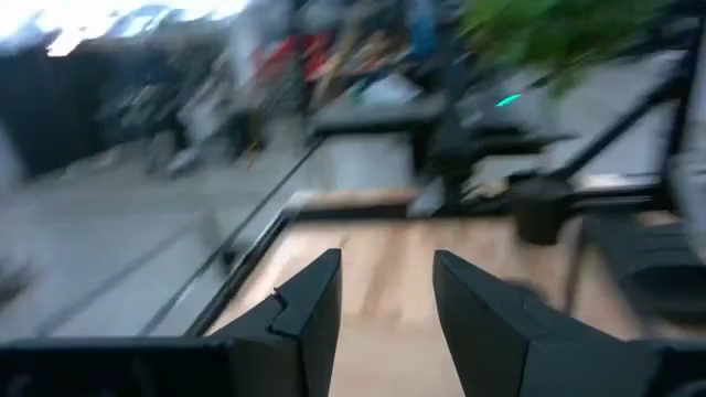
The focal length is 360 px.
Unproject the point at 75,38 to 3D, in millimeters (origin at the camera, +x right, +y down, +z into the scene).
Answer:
(-3060, -1786, 3851)

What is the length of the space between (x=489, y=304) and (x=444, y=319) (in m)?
0.028

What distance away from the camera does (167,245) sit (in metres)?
2.666

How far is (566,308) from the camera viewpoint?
455 millimetres

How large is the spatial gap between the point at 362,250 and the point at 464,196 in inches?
9.41

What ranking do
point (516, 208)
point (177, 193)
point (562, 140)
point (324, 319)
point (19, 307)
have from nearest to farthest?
point (324, 319) < point (516, 208) < point (562, 140) < point (19, 307) < point (177, 193)

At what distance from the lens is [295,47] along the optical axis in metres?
1.044

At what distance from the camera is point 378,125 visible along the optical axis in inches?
40.24

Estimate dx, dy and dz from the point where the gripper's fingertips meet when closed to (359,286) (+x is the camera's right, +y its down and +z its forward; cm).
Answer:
(-0.6, 11.2, 44.6)

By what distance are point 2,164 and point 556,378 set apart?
5421 mm

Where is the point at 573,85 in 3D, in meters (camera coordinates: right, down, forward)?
(0.291, -0.156, 0.475)

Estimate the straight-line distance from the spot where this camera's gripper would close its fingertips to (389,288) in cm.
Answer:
44.7

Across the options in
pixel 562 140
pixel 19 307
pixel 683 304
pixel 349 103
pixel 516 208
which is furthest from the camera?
pixel 19 307

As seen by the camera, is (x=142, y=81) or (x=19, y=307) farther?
(x=142, y=81)

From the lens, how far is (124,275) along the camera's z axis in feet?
7.758

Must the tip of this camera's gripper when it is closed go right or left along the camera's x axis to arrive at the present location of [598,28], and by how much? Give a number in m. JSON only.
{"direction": "right", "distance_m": 0.276}

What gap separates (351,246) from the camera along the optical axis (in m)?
0.668

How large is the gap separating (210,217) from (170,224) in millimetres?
340

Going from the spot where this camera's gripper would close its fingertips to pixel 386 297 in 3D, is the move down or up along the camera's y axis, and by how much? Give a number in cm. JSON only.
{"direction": "down", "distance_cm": 12.1}

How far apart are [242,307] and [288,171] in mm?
3410

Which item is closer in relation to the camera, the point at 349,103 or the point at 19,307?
the point at 349,103

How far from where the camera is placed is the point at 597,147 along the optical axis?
0.608 meters

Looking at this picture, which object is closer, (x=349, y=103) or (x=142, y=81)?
(x=349, y=103)

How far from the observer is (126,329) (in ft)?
6.101

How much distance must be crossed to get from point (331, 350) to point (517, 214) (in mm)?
555

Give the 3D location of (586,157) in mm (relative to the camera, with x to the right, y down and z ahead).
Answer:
(401, -78, 617)

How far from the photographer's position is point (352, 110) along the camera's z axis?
1.142 metres
